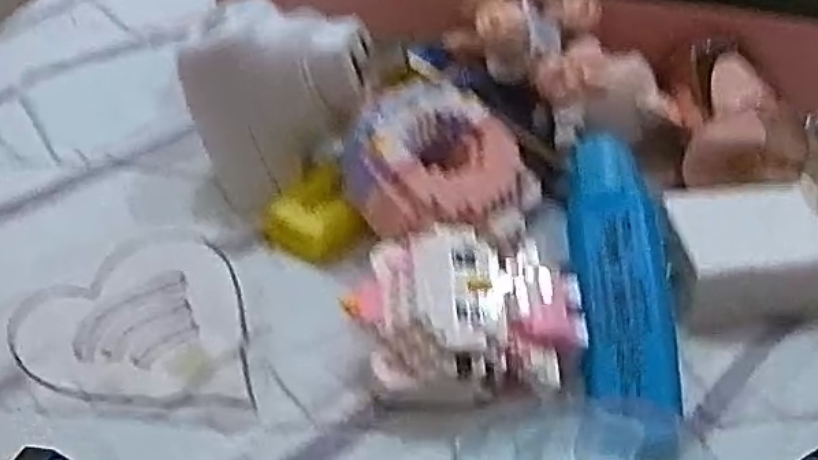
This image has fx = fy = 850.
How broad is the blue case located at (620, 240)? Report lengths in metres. 0.024 metres wide.
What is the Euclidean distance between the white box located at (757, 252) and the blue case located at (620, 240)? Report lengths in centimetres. Around 4.2 centimetres, point to point.
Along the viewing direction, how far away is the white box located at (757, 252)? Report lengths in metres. The depth is 0.228 metres.
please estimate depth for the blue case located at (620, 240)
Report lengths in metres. Depth: 0.224 metres.
